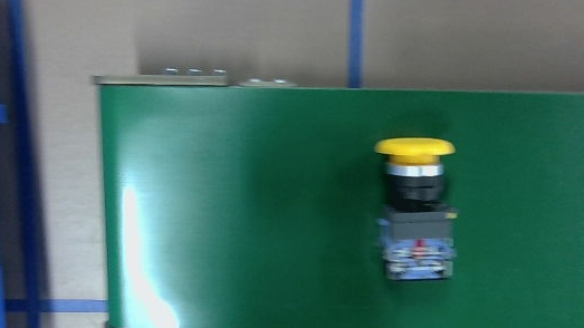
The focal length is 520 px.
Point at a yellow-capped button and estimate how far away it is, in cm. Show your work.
Pixel: (408, 152)
Edges: (376, 151), (453, 151)
Size in the image = 453 - 376 = 77 px
Actual size ~ 4.3 cm
Depth = focal length * actual size / size in the image = 520 * 4.3 / 77 = 29.0 cm
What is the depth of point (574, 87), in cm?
36.9
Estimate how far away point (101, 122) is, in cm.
30.7
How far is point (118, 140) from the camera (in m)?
0.308
